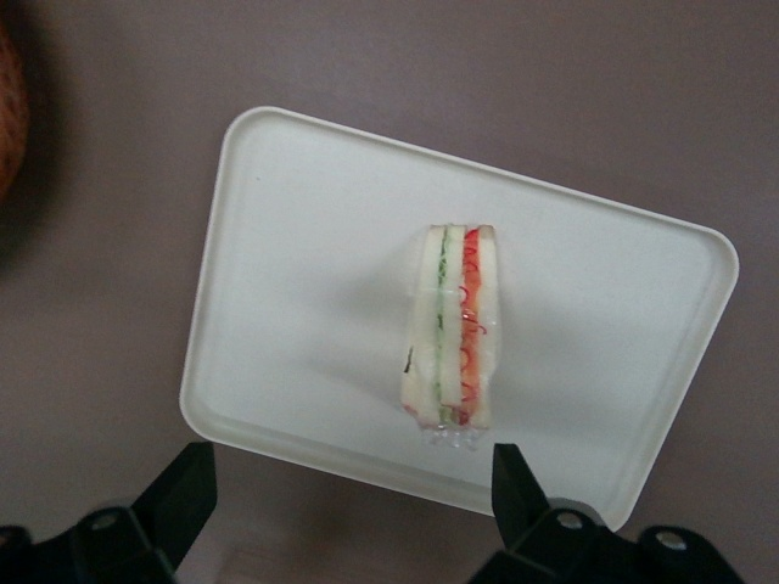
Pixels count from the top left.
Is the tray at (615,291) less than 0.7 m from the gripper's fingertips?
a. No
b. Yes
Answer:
b
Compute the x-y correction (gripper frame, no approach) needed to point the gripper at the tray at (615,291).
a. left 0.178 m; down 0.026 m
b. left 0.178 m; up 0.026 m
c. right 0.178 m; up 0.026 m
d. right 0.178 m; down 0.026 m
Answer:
c
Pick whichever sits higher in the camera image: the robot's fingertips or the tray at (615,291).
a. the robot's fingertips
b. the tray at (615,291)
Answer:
b
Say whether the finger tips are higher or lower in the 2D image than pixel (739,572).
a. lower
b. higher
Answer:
b
